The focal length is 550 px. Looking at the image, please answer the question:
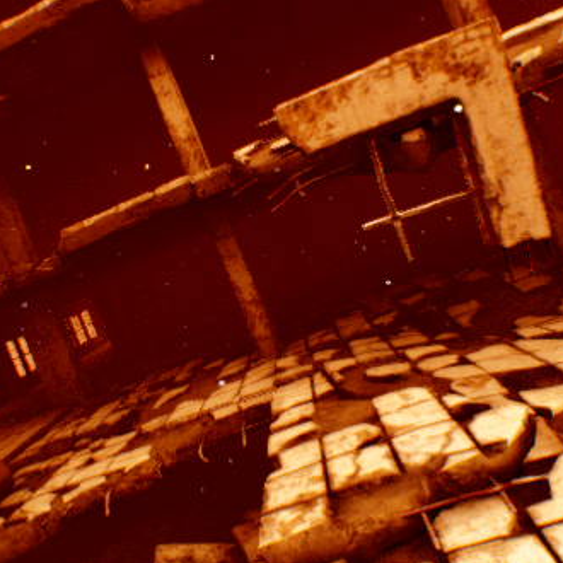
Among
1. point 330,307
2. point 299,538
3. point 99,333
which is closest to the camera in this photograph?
point 299,538

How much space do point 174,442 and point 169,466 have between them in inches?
12.2

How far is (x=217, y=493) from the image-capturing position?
12170 mm

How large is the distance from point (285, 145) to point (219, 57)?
601 cm

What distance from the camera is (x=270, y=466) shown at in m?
12.7

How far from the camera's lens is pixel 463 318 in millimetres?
8945

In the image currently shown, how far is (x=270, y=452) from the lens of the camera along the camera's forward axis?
17.6ft

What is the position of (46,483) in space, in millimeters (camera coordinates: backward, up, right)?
(-6915, -2684, -3129)

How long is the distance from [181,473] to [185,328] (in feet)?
15.7

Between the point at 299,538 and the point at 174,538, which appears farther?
the point at 174,538

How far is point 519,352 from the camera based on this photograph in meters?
6.41

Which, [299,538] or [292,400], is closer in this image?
[299,538]

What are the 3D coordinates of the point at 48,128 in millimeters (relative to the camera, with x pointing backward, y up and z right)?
(-10750, 3192, -4881)

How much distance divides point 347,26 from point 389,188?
5.47m

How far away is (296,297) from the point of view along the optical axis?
1572cm

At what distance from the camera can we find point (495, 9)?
1644cm

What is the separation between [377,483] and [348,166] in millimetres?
2690

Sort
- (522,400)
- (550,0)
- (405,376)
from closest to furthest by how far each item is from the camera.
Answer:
(522,400), (405,376), (550,0)

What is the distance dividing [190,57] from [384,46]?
7.63 m

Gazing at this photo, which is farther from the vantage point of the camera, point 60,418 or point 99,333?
point 99,333

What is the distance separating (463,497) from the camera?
3.85 meters

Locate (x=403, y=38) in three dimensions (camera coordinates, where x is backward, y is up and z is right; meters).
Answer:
(-15.95, 6.87, 3.32)

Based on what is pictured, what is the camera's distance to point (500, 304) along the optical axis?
29.8 feet
